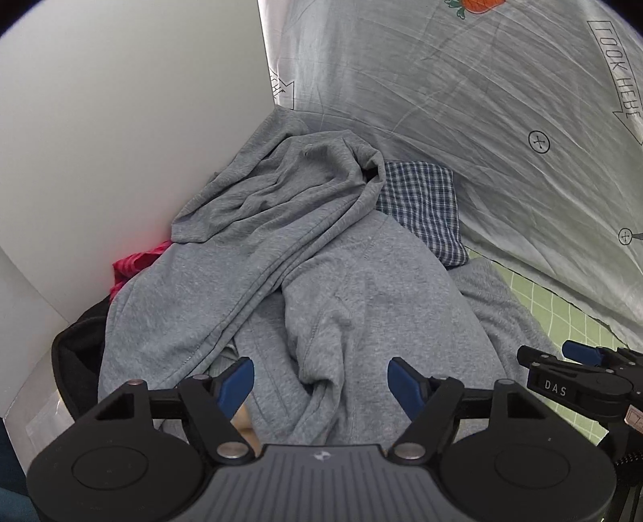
[INFO] the surface at (x=122, y=311) depth: 228 mm
[INFO] the surface at (x=338, y=271) depth from viewpoint: 220 mm
[INFO] more distant of the surface at (x=464, y=456) / the surface at (x=242, y=352): the surface at (x=242, y=352)
[INFO] distance from camera to the surface at (x=166, y=204): 310 mm
[INFO] the surface at (x=138, y=156) depth: 253 mm
